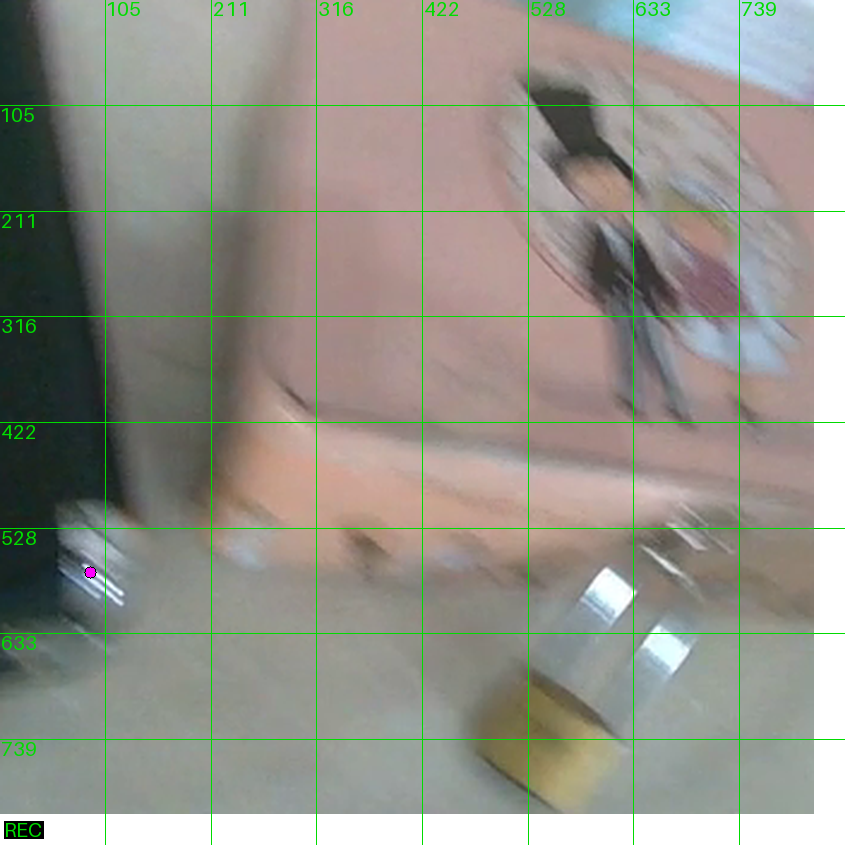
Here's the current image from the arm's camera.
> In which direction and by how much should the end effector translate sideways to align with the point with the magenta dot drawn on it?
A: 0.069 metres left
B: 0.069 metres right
A
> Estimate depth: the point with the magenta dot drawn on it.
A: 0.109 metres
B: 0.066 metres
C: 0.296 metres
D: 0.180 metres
D
